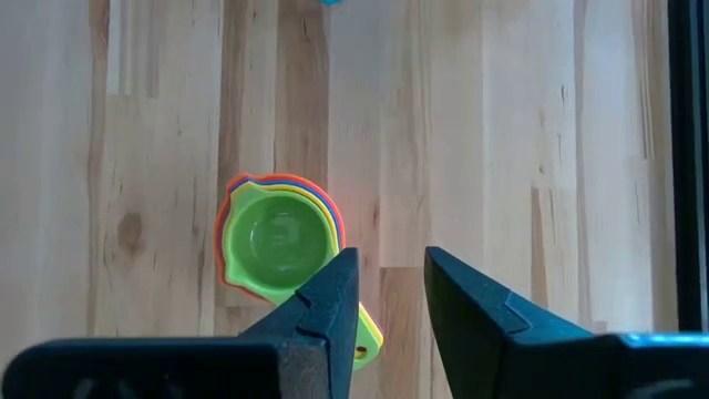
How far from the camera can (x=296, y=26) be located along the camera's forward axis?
0.302 metres

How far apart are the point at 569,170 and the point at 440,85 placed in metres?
0.139

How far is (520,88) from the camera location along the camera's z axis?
32.0 cm

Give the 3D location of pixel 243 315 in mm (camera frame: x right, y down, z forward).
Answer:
(-94, 91, 286)

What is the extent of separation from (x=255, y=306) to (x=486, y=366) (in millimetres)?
252

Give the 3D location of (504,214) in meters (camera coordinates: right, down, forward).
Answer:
(0.126, 0.012, 0.313)

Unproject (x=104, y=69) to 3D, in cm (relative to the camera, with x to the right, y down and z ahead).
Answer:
(-20.5, -10.5, 28.4)

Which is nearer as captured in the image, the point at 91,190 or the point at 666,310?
the point at 91,190

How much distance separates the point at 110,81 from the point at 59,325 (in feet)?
0.633

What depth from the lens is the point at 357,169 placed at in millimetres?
301

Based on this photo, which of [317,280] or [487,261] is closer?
[317,280]

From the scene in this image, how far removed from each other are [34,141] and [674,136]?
1.798ft

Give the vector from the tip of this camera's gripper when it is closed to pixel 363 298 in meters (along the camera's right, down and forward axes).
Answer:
(-0.008, 0.062, 0.187)

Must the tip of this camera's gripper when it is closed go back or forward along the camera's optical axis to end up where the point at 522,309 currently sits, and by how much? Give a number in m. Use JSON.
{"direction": "back", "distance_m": 0.042}

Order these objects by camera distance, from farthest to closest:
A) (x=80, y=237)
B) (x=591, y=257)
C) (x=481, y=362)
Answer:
(x=591, y=257)
(x=80, y=237)
(x=481, y=362)

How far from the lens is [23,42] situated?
0.913 ft

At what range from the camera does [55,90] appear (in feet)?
0.915

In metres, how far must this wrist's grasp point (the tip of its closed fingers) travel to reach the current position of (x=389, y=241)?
0.193

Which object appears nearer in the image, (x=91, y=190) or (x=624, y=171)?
(x=91, y=190)

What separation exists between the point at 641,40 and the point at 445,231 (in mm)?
263

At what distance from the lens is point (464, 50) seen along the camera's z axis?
1.039ft

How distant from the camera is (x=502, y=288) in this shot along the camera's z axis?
0.077m

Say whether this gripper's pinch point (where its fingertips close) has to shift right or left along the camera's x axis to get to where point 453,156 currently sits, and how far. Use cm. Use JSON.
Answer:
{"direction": "right", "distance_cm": 7.0}

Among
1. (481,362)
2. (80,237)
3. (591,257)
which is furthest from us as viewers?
(591,257)

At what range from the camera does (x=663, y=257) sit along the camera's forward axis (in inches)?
12.83

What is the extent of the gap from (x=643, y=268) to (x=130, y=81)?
471 mm

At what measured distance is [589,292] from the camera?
12.48 inches
